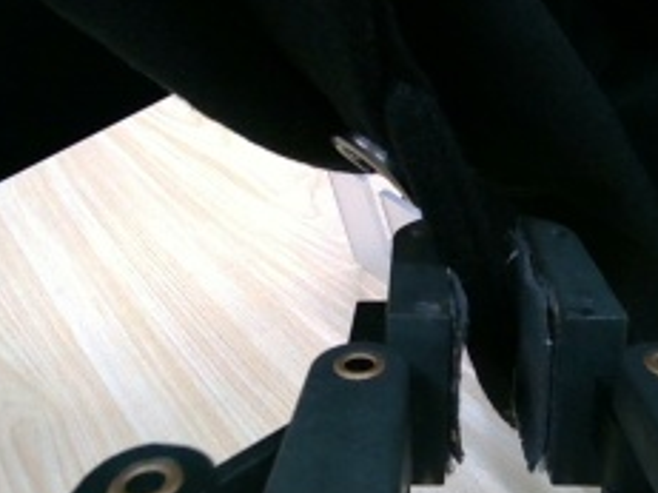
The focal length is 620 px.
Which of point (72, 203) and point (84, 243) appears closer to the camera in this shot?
point (84, 243)

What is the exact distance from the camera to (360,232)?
0.910 feet

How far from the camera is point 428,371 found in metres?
0.08

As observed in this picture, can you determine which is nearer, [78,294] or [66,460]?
[66,460]

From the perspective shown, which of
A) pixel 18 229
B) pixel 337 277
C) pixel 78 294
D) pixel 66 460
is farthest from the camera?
pixel 18 229

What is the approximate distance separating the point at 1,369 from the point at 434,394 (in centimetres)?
29.0

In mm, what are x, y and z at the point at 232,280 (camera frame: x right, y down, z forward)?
(-46, 17, 318)

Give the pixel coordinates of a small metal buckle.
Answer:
[357, 152]

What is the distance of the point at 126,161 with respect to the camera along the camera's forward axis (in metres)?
0.43

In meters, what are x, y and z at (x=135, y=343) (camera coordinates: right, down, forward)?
(-0.087, 0.044, 0.304)

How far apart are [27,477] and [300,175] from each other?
19.5 centimetres

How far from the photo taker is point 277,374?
0.27m

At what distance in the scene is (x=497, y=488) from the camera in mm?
210

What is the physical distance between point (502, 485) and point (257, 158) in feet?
0.82

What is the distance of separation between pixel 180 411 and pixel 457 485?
119mm

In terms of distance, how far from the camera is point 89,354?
1.005 feet

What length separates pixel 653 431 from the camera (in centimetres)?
5.8

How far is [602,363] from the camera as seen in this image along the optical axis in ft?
0.23
